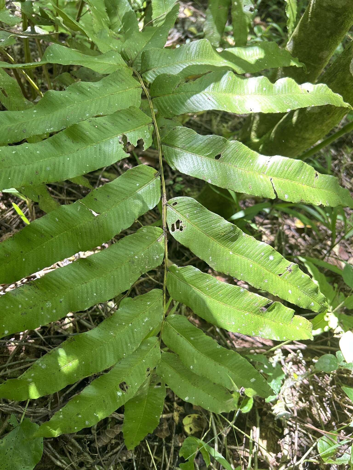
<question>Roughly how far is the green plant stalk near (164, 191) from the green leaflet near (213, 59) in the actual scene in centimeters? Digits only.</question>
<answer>15.5</answer>
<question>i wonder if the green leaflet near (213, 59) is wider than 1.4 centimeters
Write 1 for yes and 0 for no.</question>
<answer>1</answer>
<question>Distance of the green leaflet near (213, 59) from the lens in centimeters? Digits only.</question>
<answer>45.1</answer>
